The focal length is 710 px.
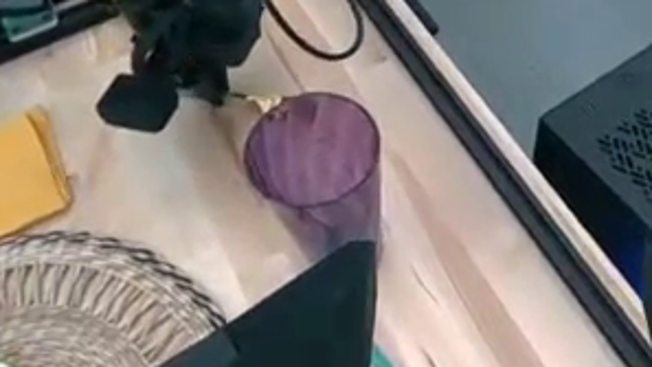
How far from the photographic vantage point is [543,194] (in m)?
0.590

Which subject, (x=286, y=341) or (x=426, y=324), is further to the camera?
(x=426, y=324)

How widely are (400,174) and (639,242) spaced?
1.009ft

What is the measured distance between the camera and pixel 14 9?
78.6 cm

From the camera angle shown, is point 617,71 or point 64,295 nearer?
point 64,295

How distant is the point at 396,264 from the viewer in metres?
0.596

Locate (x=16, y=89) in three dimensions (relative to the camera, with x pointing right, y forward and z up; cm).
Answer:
(-30.4, 76.3, 9.6)

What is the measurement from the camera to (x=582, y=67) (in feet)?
5.047

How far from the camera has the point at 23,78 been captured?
769 millimetres

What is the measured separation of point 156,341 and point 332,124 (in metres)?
0.243

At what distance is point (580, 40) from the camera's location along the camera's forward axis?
5.184 feet

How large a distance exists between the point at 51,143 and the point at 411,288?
1.211 feet

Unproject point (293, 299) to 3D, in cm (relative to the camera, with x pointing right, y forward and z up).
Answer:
(-0.3, 8.4, -1.3)

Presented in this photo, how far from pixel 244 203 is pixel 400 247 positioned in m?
0.146

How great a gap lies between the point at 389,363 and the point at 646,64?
523mm

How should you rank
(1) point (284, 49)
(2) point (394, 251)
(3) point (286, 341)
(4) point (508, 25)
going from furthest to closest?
(4) point (508, 25), (1) point (284, 49), (2) point (394, 251), (3) point (286, 341)

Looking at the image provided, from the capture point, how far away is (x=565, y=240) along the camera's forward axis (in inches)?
22.29

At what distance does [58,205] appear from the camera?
0.671 meters

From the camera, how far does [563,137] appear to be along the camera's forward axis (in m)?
0.797

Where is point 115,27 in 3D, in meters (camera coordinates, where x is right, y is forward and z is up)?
(-0.218, 0.787, 0.166)

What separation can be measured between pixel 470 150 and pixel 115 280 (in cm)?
32.1

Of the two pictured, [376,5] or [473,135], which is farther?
[376,5]

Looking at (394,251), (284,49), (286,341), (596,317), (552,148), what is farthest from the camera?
(552,148)
